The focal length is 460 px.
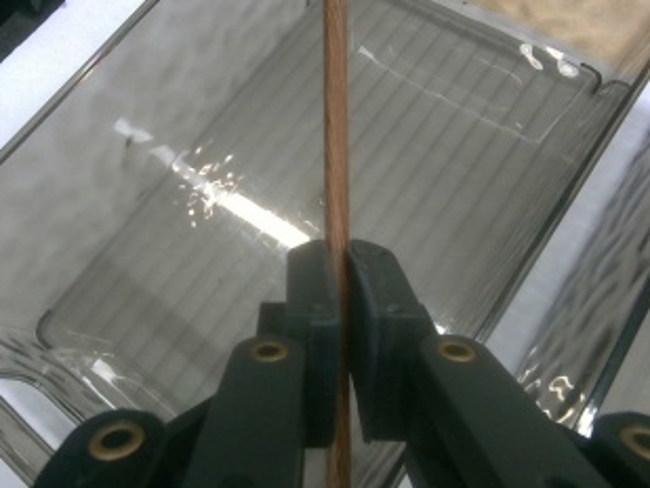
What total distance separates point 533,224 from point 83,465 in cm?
19.3

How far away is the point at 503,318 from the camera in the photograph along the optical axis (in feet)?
0.625

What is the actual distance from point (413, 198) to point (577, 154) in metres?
0.074

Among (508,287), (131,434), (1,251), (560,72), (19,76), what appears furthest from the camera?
(19,76)

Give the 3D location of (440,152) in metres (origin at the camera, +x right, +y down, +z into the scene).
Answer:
(0.053, -0.042, 0.214)

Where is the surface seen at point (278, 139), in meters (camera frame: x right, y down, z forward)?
(-0.023, -0.050, 0.220)

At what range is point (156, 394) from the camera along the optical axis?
18.6cm

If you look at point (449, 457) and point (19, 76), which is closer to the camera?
point (449, 457)

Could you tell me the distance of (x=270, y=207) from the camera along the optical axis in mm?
209

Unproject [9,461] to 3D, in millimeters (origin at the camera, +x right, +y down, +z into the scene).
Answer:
(-81, 56, 111)

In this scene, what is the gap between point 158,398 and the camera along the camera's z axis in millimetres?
186

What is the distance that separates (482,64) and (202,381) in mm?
198

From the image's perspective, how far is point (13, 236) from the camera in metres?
0.162

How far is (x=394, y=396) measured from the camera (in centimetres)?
7.9

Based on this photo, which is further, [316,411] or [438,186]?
[438,186]

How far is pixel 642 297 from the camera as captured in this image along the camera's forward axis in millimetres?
119

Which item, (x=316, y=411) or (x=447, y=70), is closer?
(x=316, y=411)

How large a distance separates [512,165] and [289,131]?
0.340 feet

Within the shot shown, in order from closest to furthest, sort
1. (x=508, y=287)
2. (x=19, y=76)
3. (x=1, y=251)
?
1. (x=1, y=251)
2. (x=508, y=287)
3. (x=19, y=76)

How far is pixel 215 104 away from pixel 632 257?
182mm

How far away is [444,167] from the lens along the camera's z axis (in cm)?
21.1

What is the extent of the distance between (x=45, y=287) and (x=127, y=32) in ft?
0.366

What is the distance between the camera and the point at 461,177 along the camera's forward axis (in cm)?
20.9
